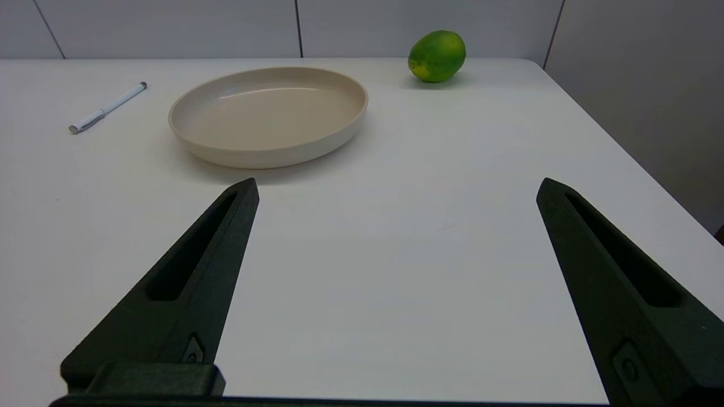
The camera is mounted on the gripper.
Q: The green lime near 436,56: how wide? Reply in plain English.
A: For the green lime near 436,56, the width is 0.073m.
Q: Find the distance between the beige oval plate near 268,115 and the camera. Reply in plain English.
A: The camera sees the beige oval plate near 268,115 at a depth of 0.411m.
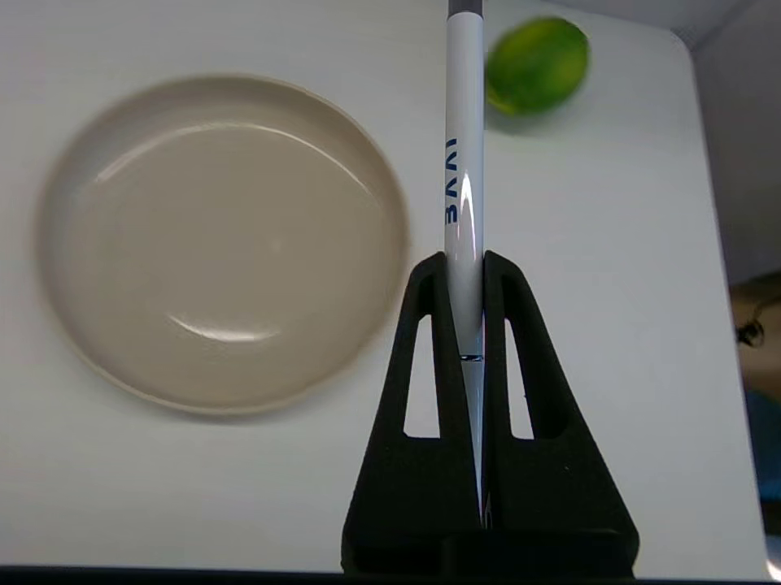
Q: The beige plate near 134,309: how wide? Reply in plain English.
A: For the beige plate near 134,309, the width is 0.232m.
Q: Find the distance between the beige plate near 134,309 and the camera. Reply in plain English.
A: The camera sees the beige plate near 134,309 at a depth of 0.330m.
